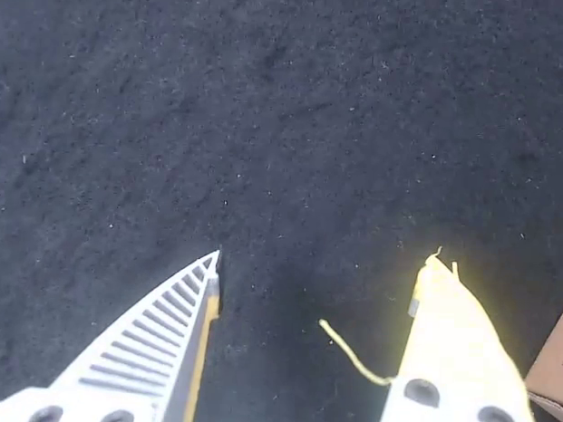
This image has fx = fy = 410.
> Depth of point x=352, y=31 from the viewer? In inches, please.
7.9 inches
> Which lies at the greater depth: point x=443, y=335 or the box at x=552, y=375?
The box at x=552, y=375
> What's the z-distance of point x=239, y=266 from the camera? In inches, please.
7.0 inches
> Give me the depth of point x=340, y=388. In inches, please.
6.7 inches
> Depth of point x=328, y=100 from the viewer? In inches, please.
7.6 inches
> What is the distance between the camera and point x=544, y=327? In inches, please.
7.1 inches
